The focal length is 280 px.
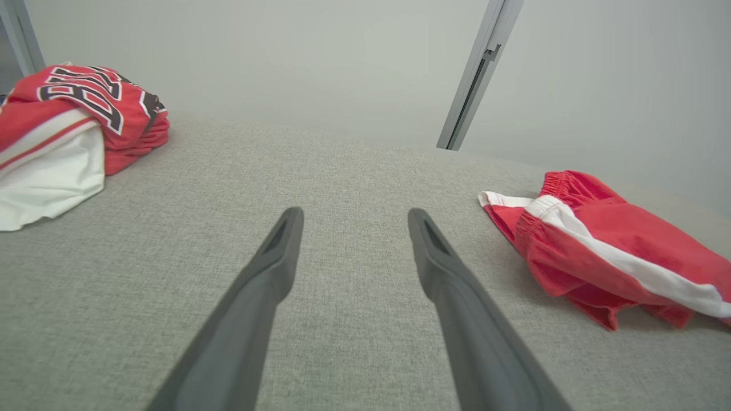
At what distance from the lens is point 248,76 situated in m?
0.64

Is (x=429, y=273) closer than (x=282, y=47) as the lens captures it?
Yes

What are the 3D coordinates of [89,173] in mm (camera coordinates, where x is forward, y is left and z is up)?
(217, 223, 19)

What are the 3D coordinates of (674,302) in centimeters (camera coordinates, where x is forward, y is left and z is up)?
(16.9, -19.8, -6.8)

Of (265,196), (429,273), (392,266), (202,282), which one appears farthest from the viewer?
(265,196)

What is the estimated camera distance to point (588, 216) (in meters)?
0.21

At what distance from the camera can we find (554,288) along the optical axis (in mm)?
187

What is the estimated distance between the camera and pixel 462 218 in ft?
0.88

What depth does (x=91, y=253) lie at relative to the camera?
0.565 ft

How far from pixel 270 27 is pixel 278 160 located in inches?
17.39

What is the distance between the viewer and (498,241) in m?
0.25

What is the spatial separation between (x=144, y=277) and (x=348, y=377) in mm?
135

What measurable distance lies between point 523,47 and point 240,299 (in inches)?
29.56

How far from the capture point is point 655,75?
0.63m

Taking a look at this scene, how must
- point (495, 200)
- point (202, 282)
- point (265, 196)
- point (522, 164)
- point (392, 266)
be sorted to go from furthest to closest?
1. point (522, 164)
2. point (495, 200)
3. point (265, 196)
4. point (392, 266)
5. point (202, 282)

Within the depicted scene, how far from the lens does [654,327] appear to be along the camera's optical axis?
202 millimetres

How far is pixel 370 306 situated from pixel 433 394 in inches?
2.26

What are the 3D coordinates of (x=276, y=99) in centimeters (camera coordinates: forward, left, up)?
(67.2, 21.6, 23.6)

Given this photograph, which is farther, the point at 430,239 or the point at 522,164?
the point at 522,164

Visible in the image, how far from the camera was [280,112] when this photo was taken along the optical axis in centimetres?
68.9

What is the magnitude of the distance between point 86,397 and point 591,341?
28.9cm

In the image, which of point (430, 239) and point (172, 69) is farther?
point (172, 69)

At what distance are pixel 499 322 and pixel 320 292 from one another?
135 millimetres
